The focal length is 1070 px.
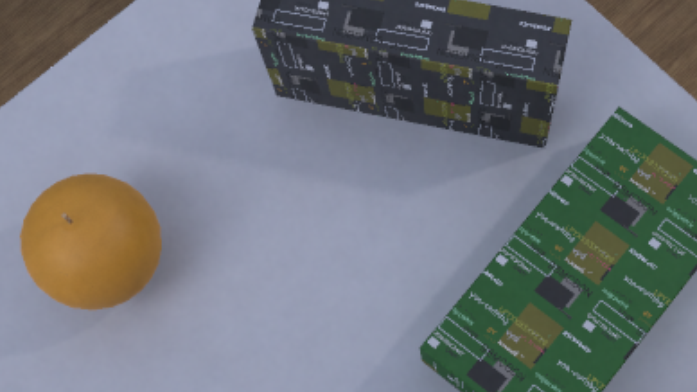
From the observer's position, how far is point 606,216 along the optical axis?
1.954 feet

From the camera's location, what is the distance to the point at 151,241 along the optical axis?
0.610 metres

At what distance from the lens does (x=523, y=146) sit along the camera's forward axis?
65.6 centimetres

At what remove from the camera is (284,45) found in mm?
614

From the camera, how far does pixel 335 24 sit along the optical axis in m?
0.600

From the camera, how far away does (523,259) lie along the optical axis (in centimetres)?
59.2

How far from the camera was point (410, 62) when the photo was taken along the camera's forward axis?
0.592 metres

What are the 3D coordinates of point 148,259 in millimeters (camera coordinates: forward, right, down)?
(608, -112, 36)

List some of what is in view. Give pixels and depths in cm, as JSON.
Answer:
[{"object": "box", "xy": [582, 281], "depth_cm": 58.4}]

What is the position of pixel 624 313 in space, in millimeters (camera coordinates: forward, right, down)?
(576, 150, 64)

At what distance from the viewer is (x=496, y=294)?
0.586 metres
